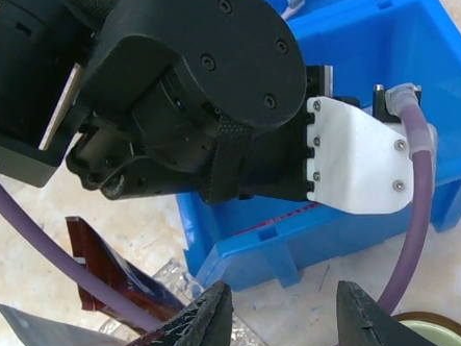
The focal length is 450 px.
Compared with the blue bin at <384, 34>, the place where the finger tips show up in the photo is lower.
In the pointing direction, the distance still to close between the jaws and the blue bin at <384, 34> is 10 in.
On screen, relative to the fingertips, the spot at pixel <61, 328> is lower.
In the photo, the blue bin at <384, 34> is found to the right of the gripper.
